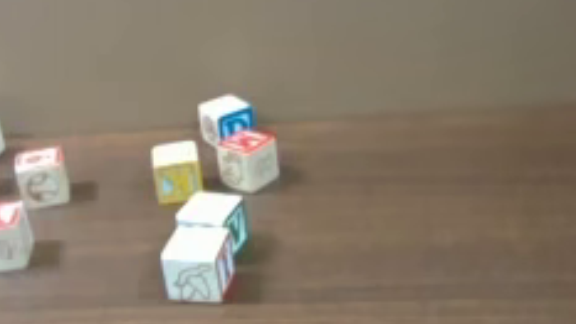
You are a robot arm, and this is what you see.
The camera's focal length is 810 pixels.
Edge to edge, how wide is the cream cube @ 196,255? -> 1.4 in
Find the depth of the red-faced cube @ 245,154. -> 20.8 in
